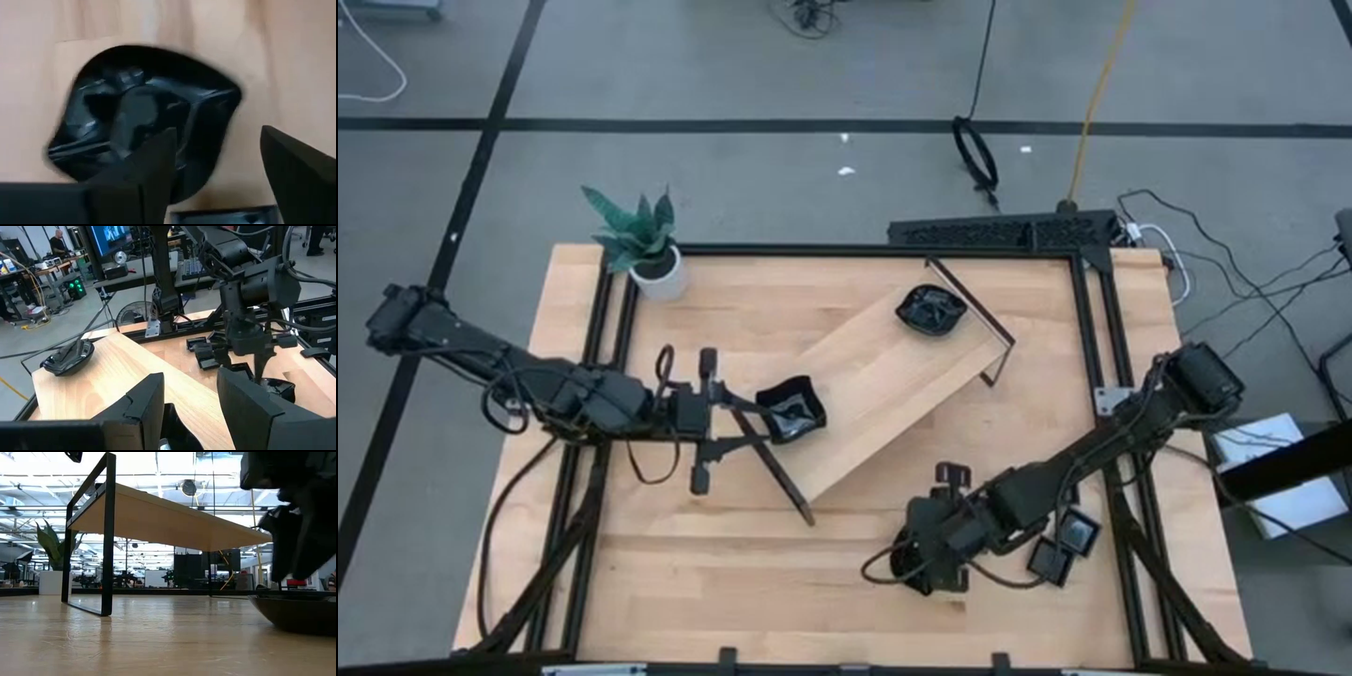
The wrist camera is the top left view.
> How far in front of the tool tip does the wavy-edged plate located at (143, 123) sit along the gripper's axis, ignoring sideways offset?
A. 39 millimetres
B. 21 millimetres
B.
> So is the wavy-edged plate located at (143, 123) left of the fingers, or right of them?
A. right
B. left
B.
